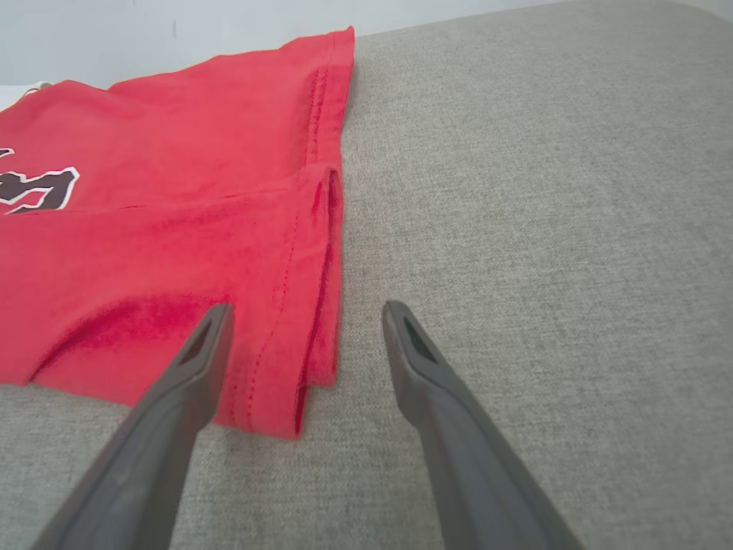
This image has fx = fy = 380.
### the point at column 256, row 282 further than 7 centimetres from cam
Yes

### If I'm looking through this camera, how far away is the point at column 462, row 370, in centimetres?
11.3 centimetres

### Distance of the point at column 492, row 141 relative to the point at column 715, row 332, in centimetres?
11.0 centimetres

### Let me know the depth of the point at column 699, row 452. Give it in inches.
3.8 inches

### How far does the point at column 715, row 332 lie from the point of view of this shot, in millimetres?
115 millimetres

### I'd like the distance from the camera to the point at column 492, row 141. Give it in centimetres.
18.1 centimetres

